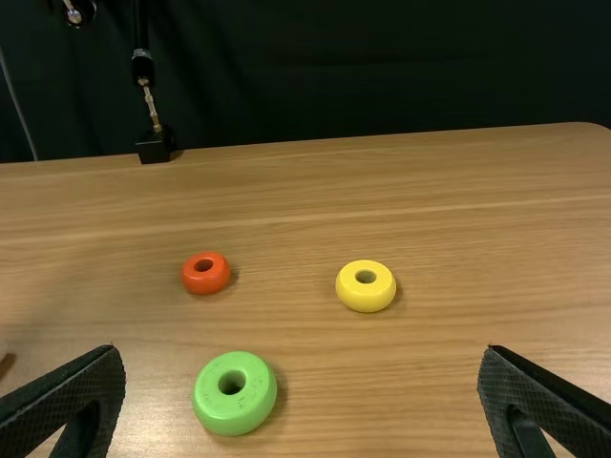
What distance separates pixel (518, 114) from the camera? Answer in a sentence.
The camera sees pixel (518, 114) at a depth of 26 in.
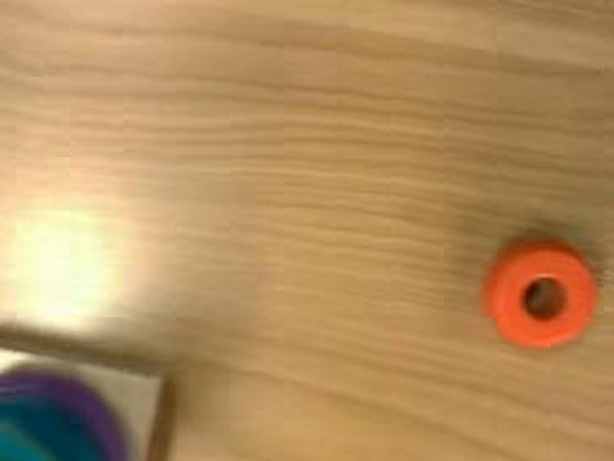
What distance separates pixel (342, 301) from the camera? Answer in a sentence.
The camera sees pixel (342, 301) at a depth of 11 in.
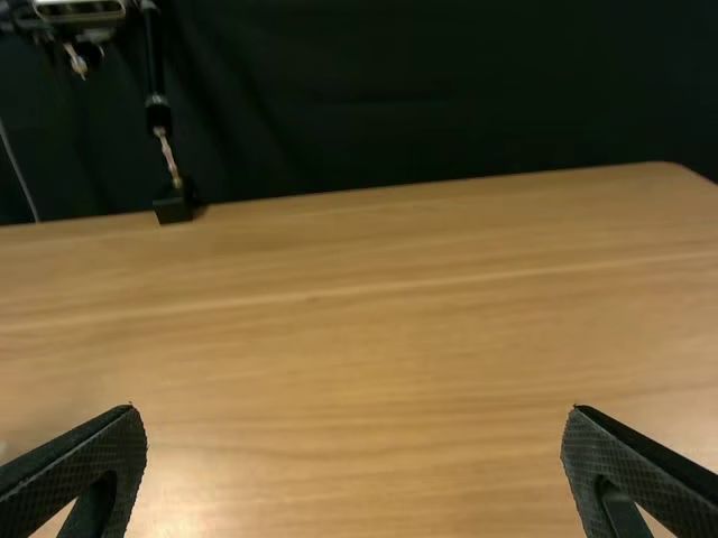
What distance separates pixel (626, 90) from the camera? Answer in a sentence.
The camera sees pixel (626, 90) at a depth of 25 in.
